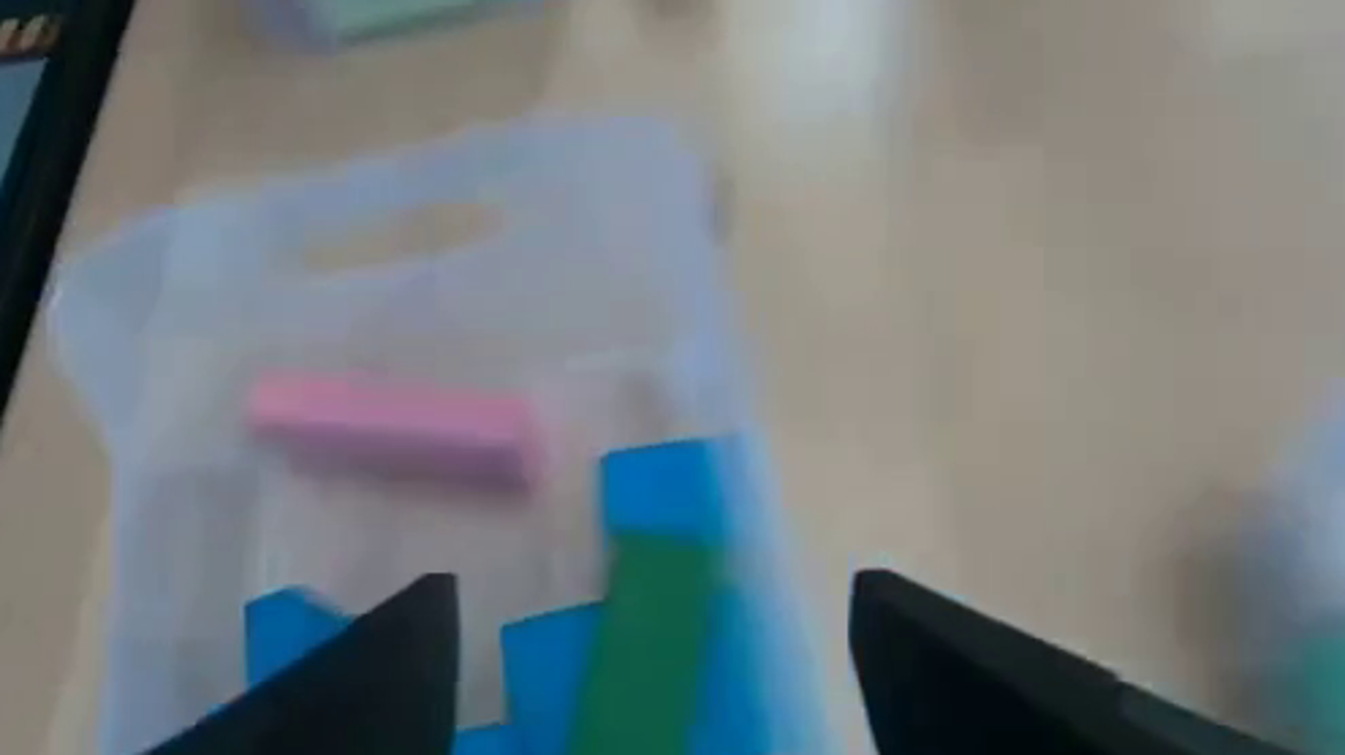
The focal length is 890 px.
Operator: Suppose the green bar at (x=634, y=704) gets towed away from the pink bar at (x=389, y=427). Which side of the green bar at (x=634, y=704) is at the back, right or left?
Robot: Left
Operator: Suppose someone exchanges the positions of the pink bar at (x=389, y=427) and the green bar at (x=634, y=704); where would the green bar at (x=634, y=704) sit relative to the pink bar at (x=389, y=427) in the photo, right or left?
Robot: Left
